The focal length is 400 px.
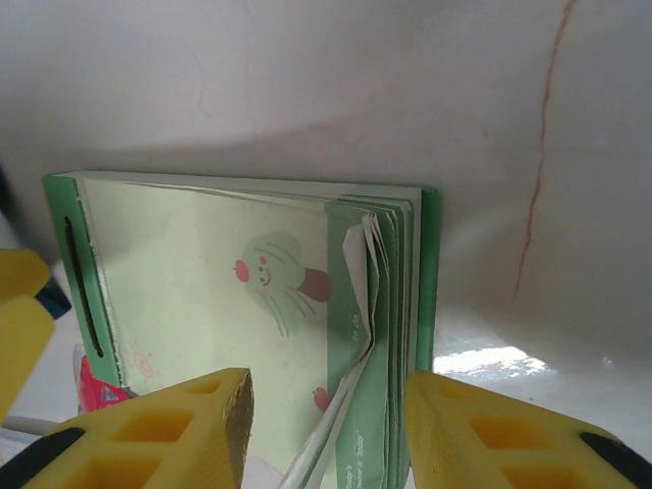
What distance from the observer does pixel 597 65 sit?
77 millimetres

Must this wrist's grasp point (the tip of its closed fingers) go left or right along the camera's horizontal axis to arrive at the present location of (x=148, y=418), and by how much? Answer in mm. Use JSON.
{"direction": "left", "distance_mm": 33}

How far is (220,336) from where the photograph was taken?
0.418 feet

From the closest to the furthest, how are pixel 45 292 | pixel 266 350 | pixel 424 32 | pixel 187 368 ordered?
1. pixel 424 32
2. pixel 266 350
3. pixel 187 368
4. pixel 45 292

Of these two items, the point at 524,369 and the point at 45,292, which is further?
the point at 45,292

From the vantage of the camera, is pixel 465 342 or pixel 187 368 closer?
pixel 465 342

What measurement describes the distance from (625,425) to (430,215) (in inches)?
2.66

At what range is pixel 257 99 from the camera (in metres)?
0.116

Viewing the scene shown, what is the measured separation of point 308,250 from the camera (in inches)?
3.92

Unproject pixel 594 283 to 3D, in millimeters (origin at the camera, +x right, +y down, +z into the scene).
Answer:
(60, 9, 88)

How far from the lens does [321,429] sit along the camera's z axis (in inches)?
4.12

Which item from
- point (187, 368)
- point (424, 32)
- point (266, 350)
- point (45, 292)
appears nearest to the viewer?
point (424, 32)

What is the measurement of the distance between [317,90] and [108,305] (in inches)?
4.60

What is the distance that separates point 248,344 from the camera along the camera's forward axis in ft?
0.398

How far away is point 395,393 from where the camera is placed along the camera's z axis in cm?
10.2

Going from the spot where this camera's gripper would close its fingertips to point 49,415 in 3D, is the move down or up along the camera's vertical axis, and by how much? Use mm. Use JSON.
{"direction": "down", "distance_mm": 79}

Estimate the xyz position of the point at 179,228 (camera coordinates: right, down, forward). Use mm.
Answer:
(-44, -5, 123)

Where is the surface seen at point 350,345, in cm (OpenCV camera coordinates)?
(0.7, 2.5, 10.1)

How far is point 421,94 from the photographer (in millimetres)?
94

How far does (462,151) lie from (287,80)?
1.99 inches

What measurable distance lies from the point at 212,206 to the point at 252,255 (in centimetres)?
1.8

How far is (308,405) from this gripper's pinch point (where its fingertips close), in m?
0.025

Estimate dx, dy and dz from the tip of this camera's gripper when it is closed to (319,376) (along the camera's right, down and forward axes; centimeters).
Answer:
(-0.3, 0.2, 1.5)

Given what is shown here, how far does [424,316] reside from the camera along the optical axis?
0.362ft

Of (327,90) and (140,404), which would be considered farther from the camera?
(327,90)

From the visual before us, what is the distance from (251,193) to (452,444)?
0.074 m

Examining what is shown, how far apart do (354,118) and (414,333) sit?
0.059 meters
